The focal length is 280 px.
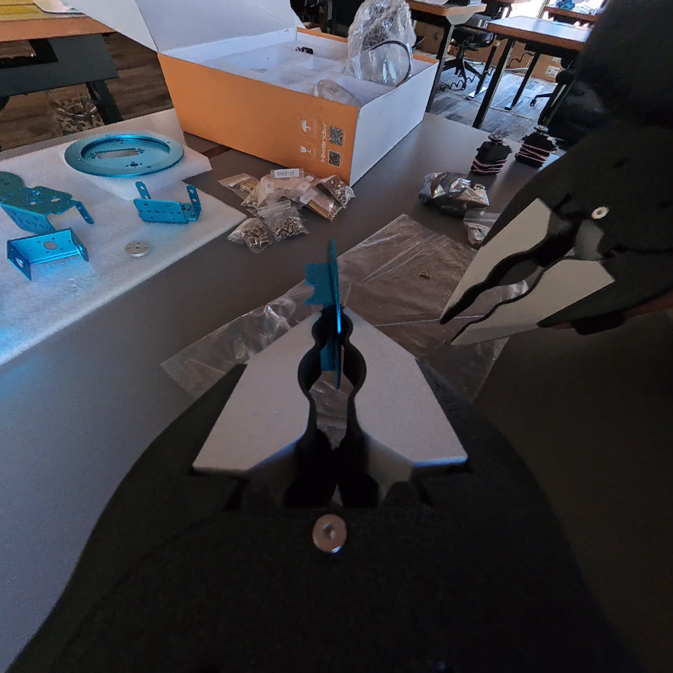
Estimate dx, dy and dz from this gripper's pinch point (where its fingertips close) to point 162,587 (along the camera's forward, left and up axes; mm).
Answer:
(-109, 27, -53)

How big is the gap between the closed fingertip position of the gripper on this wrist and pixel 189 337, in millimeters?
136

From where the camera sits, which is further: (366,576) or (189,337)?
(189,337)

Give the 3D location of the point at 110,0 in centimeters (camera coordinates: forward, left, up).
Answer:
(34.4, 27.5, 40.9)

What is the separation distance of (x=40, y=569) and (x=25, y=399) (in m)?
0.103

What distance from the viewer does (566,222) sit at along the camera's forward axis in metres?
0.166

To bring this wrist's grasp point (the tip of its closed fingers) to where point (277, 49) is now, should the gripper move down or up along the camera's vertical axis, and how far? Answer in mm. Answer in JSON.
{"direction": "up", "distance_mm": 500}

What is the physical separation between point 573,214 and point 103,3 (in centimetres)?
58.1

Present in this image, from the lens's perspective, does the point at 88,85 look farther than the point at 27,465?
Yes

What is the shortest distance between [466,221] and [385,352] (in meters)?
0.323

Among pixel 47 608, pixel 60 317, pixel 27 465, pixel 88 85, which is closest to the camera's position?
pixel 47 608

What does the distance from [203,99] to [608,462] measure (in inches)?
22.53

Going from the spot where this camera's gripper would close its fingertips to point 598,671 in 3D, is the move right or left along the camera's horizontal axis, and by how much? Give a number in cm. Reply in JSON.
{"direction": "right", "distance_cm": 3.4}

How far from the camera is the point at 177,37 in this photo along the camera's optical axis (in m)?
0.399

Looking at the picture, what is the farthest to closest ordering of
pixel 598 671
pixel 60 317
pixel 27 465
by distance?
pixel 60 317 → pixel 27 465 → pixel 598 671

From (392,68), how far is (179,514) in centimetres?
58.8

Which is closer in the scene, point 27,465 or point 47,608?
point 47,608

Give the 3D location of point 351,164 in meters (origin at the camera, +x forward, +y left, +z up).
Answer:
(0.346, -0.018, 0.210)

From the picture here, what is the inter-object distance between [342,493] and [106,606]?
0.474 feet

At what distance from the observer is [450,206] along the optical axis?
1.141 feet

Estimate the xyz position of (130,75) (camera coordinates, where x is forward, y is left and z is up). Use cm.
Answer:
(256.7, 187.2, 237.6)

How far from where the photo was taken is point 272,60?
0.501m

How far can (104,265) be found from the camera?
0.252m

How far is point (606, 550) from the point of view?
166 mm

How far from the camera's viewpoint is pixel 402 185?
15.52 inches

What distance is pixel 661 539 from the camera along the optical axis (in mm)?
172

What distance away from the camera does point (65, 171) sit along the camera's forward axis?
1.083ft
